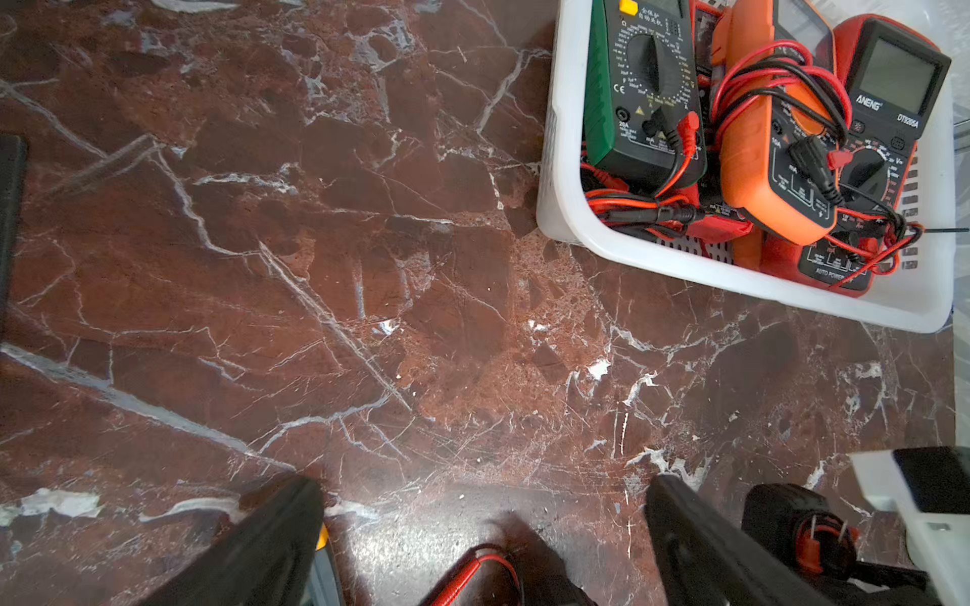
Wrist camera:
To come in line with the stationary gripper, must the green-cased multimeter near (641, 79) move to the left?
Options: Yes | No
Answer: Yes
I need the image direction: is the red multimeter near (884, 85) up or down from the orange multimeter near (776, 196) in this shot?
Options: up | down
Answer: up
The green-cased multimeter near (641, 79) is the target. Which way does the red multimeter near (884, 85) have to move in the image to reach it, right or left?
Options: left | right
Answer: left
